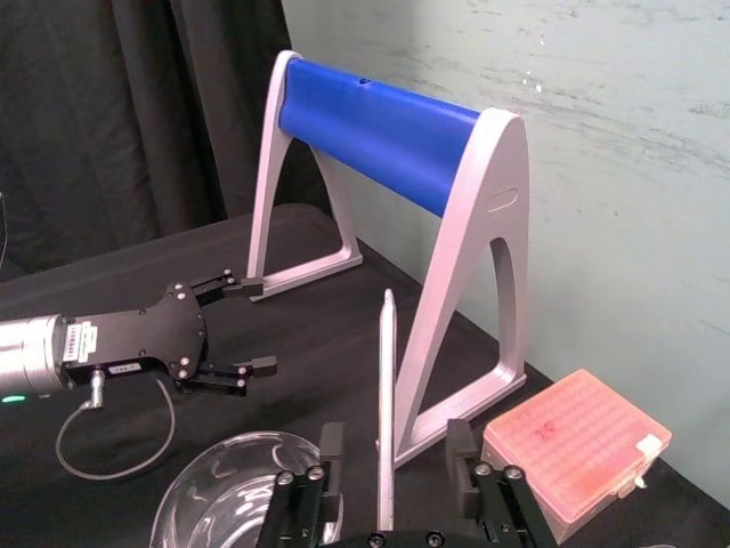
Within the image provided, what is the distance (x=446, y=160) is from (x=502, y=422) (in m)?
0.201

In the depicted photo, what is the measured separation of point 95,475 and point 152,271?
0.315 metres

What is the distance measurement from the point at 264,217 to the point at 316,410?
22.0cm

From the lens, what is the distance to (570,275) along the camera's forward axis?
0.703 meters

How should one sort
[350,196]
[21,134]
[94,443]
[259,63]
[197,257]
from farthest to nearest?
[350,196], [21,134], [259,63], [197,257], [94,443]

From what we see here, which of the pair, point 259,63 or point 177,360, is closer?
point 177,360

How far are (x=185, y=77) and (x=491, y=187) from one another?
82.8 centimetres

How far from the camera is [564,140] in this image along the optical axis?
63.0 cm

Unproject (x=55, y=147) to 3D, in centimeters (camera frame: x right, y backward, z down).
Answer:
(-69.3, -98.2, -29.4)

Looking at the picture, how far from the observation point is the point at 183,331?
0.339 m

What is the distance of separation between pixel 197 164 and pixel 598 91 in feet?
2.552

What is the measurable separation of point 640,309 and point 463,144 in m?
0.488

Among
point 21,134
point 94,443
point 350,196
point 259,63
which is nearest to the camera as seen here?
point 94,443

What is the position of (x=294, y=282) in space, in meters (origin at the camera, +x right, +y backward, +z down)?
(-0.095, -0.572, 0.002)

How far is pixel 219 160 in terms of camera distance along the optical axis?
0.905 m

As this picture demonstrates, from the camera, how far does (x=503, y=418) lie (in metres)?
0.346

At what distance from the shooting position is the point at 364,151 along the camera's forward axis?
1.174 ft

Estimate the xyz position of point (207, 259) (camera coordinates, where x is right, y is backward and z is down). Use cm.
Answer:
(-23.2, -63.9, -3.1)

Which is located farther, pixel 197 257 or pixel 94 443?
pixel 197 257

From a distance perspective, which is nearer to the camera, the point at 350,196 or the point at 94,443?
the point at 94,443

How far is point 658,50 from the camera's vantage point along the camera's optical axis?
1.631 ft

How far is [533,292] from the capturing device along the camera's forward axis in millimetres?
783

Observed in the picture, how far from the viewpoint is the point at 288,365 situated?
0.468 m
